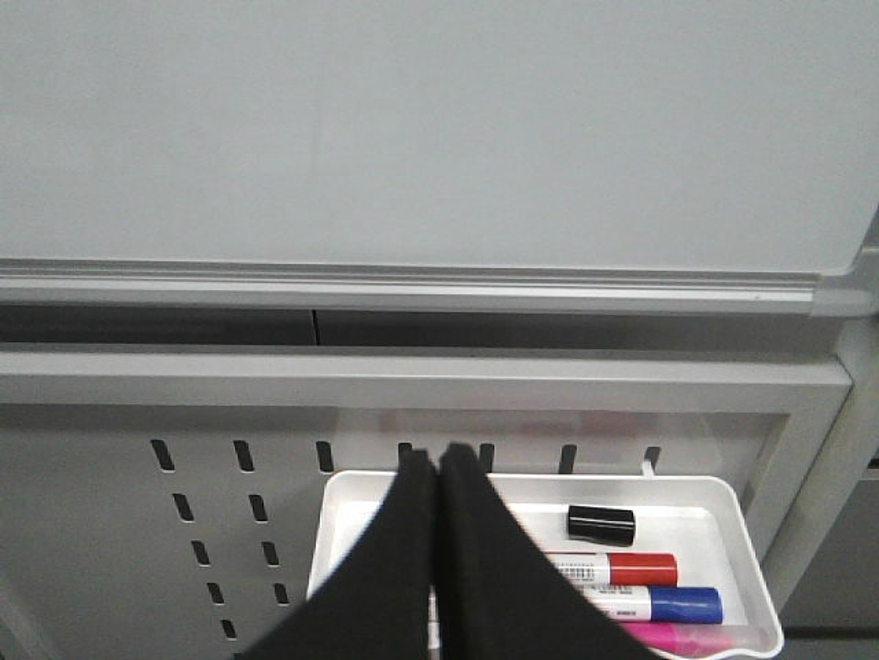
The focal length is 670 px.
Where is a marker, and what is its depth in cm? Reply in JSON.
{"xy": [624, 604], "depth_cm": 30.4}
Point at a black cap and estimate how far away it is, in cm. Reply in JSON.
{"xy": [591, 523], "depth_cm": 33.6}
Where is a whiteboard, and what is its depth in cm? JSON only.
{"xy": [629, 136], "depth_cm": 22.4}
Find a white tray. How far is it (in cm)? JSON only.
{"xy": [688, 516], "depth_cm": 34.4}
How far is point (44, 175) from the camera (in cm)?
23.4
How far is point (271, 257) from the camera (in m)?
0.254
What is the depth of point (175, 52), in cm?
20.8
